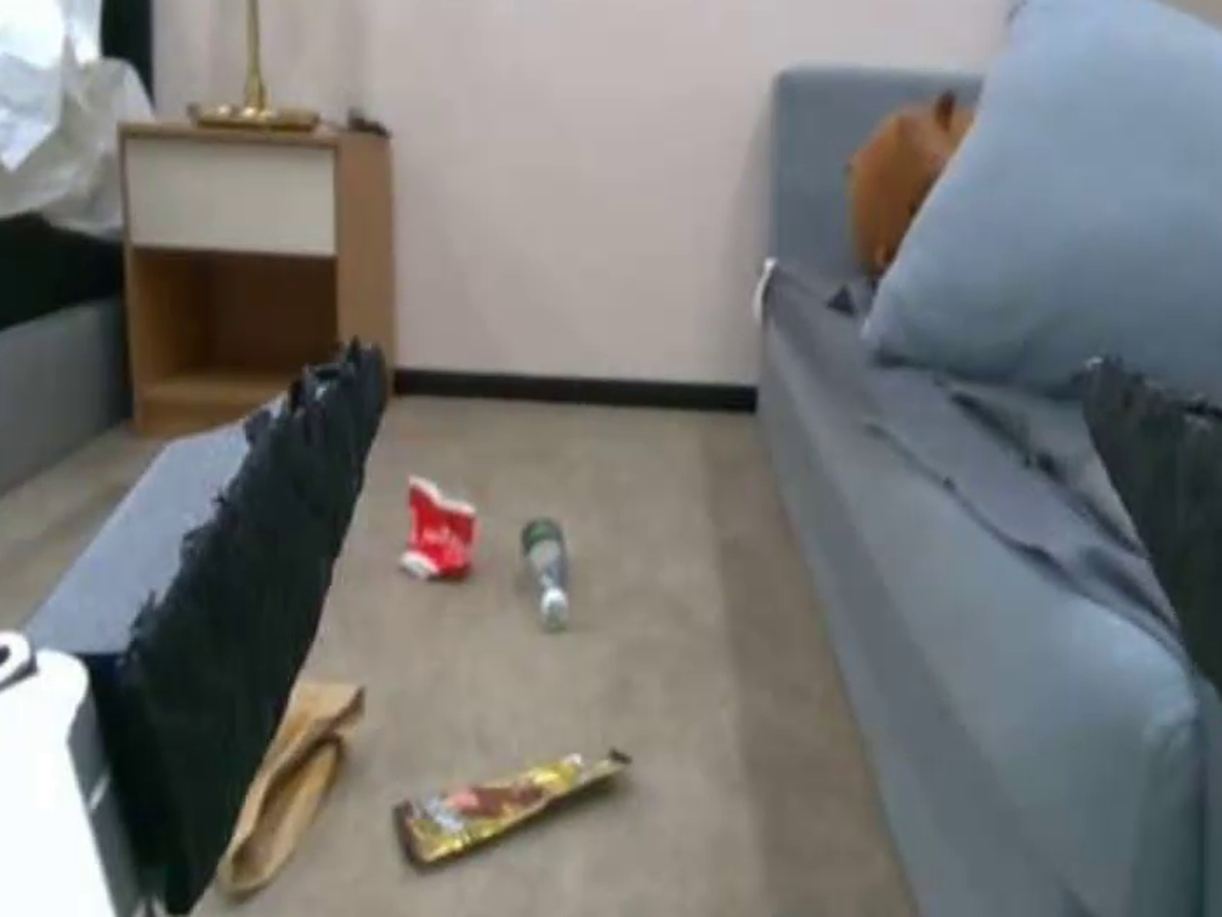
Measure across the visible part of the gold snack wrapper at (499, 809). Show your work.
Actual size: about 21.0 cm
Edge pixels: (400, 838), (617, 776)
Size in pixels = sqrt((617 - 400)^2 + (838 - 776)^2) = 226 px
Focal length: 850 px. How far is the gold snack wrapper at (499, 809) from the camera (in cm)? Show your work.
Depth = focal length * actual size / size in pixels = 850 * 21.0 / 226 = 79.0 cm
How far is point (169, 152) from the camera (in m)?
1.504
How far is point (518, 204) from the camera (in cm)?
188.2
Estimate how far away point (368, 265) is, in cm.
170.6
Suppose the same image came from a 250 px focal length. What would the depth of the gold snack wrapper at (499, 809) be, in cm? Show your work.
Depth = focal length * actual size / size in pixels = 250 * 21.0 / 226 = 23.2 cm
